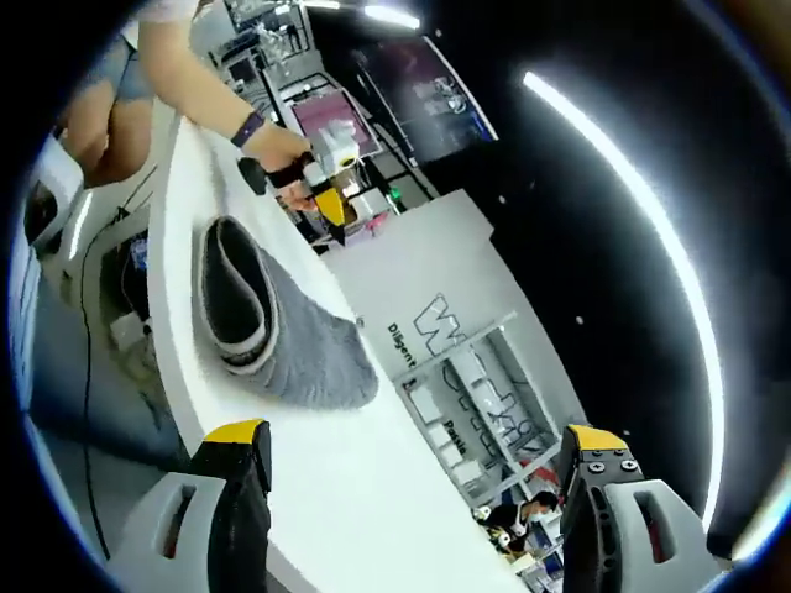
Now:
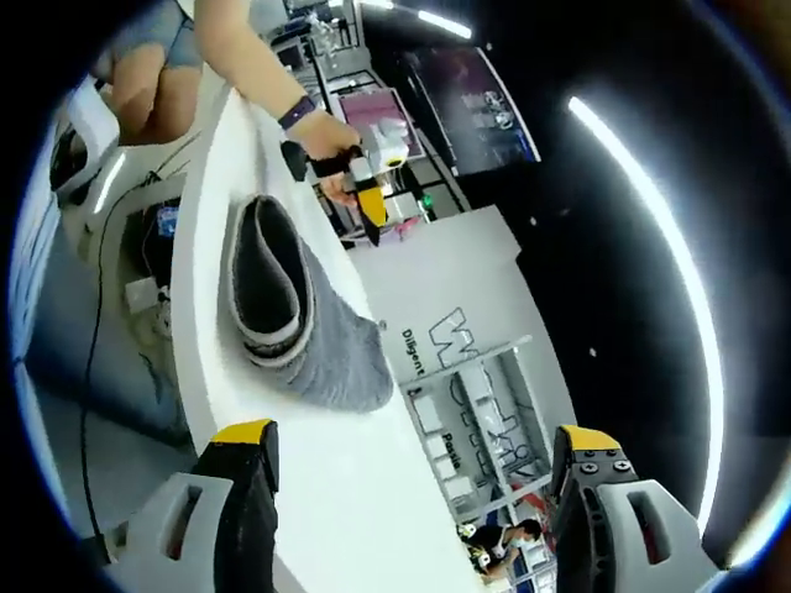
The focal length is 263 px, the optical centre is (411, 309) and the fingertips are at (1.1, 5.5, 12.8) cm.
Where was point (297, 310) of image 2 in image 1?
[262, 318]
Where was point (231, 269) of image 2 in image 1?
[201, 291]
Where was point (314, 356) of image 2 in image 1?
[284, 358]
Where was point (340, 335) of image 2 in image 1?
[314, 337]
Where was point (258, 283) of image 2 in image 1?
[227, 299]
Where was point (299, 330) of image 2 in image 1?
[266, 337]
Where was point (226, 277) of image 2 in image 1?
[198, 299]
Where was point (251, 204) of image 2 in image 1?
[212, 227]
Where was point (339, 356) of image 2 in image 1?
[314, 358]
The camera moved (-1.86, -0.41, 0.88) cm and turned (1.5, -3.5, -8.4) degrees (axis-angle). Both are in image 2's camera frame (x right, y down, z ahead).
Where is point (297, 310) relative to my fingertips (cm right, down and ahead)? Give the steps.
Match in image 1: (262, 318)
Lens distortion: too large to triangulate
Depth by eye ~ 14.3 cm
Right of the camera ~ -6.7 cm
Down from the camera ~ 0.1 cm
From the fingertips = (right, down, depth) - fingertips = (-6.7, 0.1, 14.3) - (1.1, 5.5, 12.8) = (-7.8, -5.4, 1.5) cm
Would the fingertips close on that exact spot? no
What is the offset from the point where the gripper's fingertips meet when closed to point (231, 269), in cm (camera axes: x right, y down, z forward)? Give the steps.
Match in image 1: (201, 291)
Lens distortion: too large to triangulate
Depth by eye ~ 14.3 cm
Right of the camera ~ -11.9 cm
Down from the camera ~ -2.6 cm
From the fingertips = (right, down, depth) - fingertips = (-11.9, -2.6, 14.3) - (1.1, 5.5, 12.8) = (-13.0, -8.1, 1.5) cm
Would the fingertips close on that exact spot? no
